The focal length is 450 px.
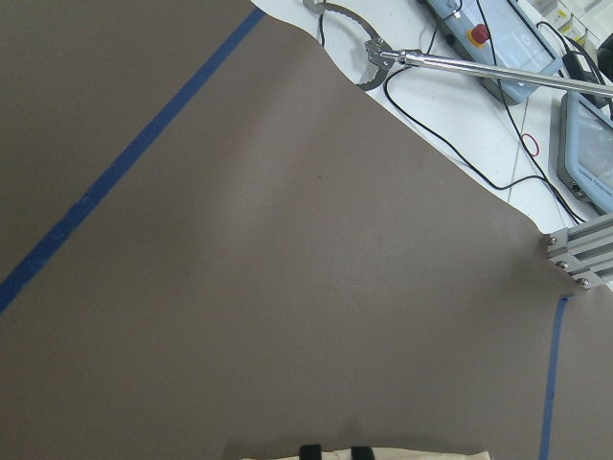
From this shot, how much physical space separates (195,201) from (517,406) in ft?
1.02

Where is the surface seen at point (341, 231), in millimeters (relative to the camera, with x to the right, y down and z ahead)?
(27, -1, 353)

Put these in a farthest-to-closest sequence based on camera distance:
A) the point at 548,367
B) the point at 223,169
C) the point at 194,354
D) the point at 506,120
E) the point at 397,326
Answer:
the point at 506,120 → the point at 548,367 → the point at 397,326 → the point at 223,169 → the point at 194,354

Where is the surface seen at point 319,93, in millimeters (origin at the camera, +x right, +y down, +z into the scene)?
(11, -124, 396)

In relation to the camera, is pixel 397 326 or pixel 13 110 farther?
pixel 397 326

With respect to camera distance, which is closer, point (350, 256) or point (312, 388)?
point (312, 388)

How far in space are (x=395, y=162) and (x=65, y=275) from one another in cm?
28.4

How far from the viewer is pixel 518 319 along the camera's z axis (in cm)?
41.2

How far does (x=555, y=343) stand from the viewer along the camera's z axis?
42.4cm

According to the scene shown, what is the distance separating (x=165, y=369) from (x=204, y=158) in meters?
0.15

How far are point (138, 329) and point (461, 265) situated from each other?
278 mm

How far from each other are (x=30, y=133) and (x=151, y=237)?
9.4 cm

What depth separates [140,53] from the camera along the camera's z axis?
325mm

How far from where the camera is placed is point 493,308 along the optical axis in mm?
402

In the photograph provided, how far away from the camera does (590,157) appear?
2.486 ft

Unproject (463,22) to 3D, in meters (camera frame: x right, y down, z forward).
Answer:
(0.244, -0.329, 0.696)

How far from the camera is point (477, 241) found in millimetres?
423

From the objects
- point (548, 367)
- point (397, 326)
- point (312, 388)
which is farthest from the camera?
point (548, 367)

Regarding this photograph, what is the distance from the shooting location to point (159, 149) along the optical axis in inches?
11.98

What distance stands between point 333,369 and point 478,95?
57.5 centimetres

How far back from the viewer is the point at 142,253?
0.27 meters

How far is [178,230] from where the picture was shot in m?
0.29
